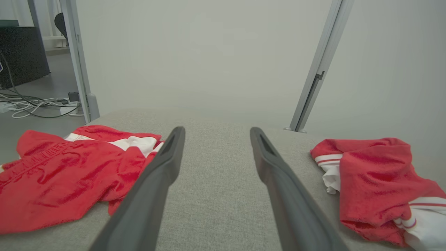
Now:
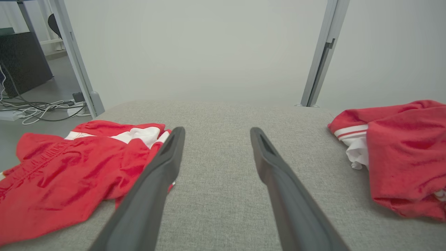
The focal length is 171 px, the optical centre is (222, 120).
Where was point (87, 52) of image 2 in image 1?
[92, 55]
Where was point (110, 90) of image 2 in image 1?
[108, 94]
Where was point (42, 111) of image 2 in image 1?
[34, 106]
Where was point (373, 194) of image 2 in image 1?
[341, 217]
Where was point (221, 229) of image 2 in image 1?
[204, 237]
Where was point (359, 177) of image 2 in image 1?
[332, 201]
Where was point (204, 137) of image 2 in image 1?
[196, 151]
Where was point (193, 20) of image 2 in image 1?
[197, 40]
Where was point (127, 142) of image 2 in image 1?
[124, 149]
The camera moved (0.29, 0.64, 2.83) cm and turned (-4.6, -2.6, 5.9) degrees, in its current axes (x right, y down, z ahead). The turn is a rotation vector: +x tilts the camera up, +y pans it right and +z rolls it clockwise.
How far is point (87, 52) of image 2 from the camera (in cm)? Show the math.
In image 1: (92, 55)
Lens distortion: small
Without the rotation = (92, 55) rotated by (4.6, 2.6, -5.9) degrees = (94, 55)
Disparity in x = 94 - 87 = 7 px, too small to triangulate
Depth ≈ 71.1 cm
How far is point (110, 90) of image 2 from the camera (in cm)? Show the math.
In image 1: (108, 94)
Lens distortion: small
Without the rotation = (108, 94) rotated by (4.6, 2.6, -5.9) degrees = (115, 92)
Disparity in x = 115 - 110 = 5 px, too small to triangulate
Depth ≈ 80.1 cm
